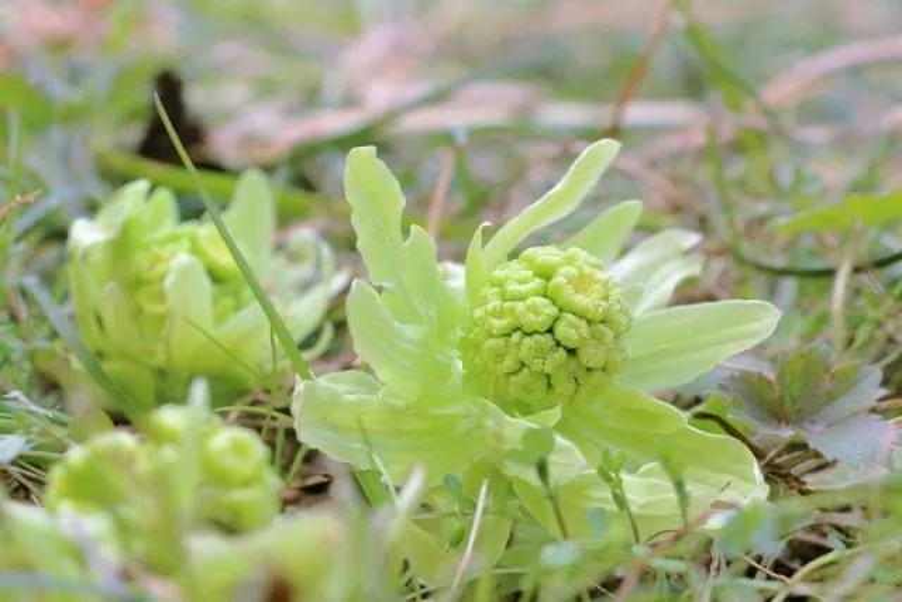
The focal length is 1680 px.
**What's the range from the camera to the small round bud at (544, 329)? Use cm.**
It's about 27.8 cm away.

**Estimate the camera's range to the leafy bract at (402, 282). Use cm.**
About 28.8 cm.

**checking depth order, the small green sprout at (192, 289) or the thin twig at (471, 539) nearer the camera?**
The thin twig is the nearer one.

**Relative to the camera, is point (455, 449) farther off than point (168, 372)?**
no

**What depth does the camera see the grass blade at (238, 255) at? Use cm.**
Estimated at 29.5 cm.

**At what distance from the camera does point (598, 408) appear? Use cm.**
28.9 cm, roughly.

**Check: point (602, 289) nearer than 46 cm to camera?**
yes

